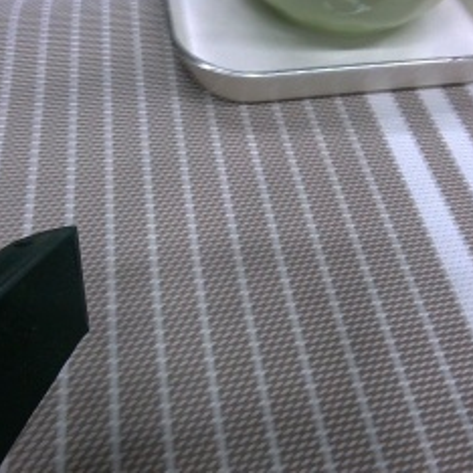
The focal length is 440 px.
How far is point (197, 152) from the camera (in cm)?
15.8
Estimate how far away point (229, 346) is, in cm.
12.2
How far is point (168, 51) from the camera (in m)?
0.187
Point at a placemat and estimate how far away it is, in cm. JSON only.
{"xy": [304, 227], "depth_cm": 14.4}
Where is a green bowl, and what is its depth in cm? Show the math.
Location: (348, 11)
Edge pixels: (275, 10), (429, 10)
Apparent size = 429 - 275 = 154 px
Physical size: about 6.6 cm
Depth = focal length * physical size / apparent size = 440 * 6.6 / 154 = 18.9 cm
